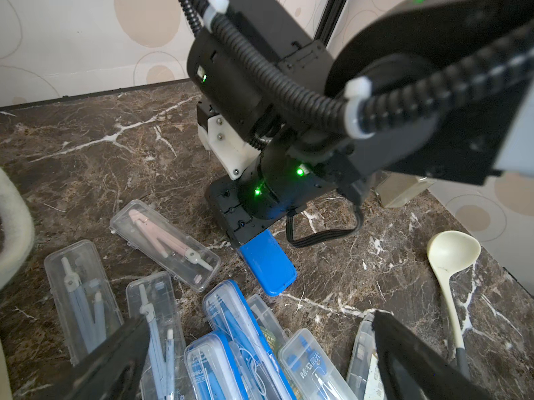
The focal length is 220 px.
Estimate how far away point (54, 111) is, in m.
0.34
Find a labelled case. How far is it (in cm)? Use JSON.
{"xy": [90, 317], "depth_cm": 22.4}
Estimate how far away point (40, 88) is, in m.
0.36
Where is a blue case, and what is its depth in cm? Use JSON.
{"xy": [273, 268], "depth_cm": 28.1}
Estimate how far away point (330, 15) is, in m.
0.55
